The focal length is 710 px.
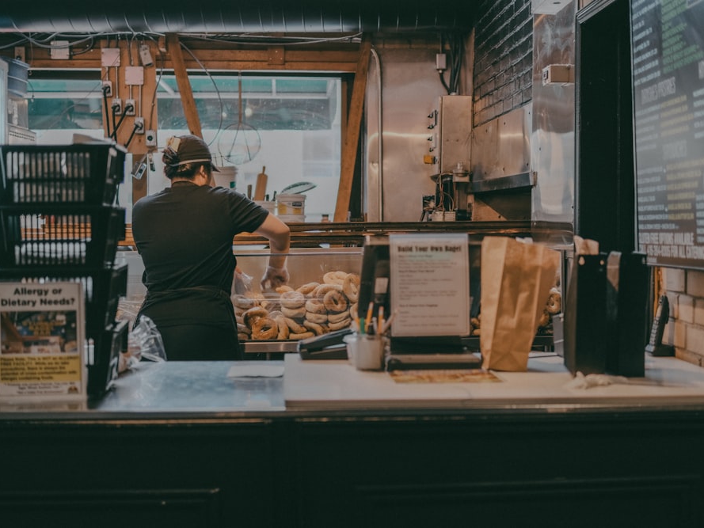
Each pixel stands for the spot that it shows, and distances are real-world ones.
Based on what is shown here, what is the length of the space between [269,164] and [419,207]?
1533mm

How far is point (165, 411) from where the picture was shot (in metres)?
1.58

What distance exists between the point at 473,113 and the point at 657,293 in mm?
3811

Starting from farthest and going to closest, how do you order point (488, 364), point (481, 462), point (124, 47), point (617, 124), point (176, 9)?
point (124, 47) → point (176, 9) → point (617, 124) → point (488, 364) → point (481, 462)

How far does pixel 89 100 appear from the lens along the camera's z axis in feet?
21.3

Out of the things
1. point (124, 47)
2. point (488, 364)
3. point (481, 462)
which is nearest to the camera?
point (481, 462)

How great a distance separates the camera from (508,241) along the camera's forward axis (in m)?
1.96

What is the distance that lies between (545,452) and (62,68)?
593 cm

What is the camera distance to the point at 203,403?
1.66 metres

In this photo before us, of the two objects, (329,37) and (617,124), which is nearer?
(617,124)

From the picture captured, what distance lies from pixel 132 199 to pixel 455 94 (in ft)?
10.1

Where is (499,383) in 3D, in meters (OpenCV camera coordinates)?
(0.38, 0.31, 1.80)

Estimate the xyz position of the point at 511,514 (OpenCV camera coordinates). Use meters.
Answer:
(0.37, 0.58, 1.63)

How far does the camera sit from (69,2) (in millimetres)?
4984

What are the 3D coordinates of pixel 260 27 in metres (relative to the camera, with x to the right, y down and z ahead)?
(-0.68, -1.77, 5.26)

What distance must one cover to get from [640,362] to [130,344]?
146 centimetres

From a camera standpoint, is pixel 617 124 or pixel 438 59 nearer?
pixel 617 124

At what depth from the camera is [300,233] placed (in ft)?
11.7

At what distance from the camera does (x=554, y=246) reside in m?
3.76

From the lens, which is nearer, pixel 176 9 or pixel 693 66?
pixel 693 66

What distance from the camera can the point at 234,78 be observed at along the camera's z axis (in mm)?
6602

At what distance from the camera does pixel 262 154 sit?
6812mm

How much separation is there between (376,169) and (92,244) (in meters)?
4.77
